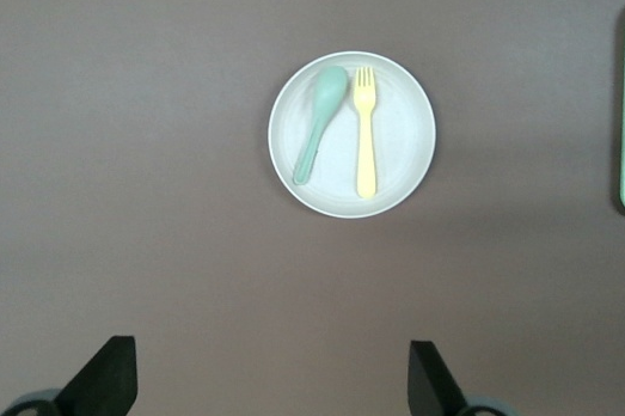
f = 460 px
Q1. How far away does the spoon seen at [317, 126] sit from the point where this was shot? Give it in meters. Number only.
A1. 0.570

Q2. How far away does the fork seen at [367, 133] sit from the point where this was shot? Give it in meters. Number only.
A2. 0.569

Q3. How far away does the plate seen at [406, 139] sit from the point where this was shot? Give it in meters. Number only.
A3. 0.573

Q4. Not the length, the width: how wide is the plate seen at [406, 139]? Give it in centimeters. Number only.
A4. 20.4

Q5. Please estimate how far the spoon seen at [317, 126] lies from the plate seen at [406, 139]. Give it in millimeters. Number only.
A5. 112

